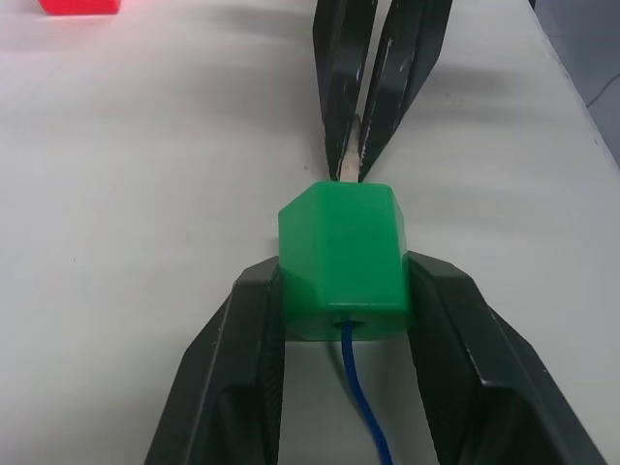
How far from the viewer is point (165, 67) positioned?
0.468 ft

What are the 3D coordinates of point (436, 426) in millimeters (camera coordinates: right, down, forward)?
(24, 37, 71)

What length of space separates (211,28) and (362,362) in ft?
0.464

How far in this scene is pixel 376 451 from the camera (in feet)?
0.269

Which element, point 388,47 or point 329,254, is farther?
point 388,47

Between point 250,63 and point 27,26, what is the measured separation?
0.311 feet

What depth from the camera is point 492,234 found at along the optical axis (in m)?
0.111

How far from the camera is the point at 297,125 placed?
128mm

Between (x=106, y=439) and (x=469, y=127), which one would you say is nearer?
(x=106, y=439)

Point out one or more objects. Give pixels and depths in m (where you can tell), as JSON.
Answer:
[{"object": "green block", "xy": [341, 254], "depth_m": 0.079}, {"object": "dark-blue lace", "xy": [364, 411]}]

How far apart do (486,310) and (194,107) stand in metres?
0.113

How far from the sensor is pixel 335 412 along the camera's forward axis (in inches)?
3.38

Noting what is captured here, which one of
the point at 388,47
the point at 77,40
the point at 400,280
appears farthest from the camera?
the point at 77,40

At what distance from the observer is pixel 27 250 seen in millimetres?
104

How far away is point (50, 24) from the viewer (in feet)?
0.503

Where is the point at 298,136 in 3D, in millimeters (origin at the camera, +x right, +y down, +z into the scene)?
(-4, -32, 126)

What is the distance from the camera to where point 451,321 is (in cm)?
6.5

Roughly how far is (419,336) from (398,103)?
6.2cm
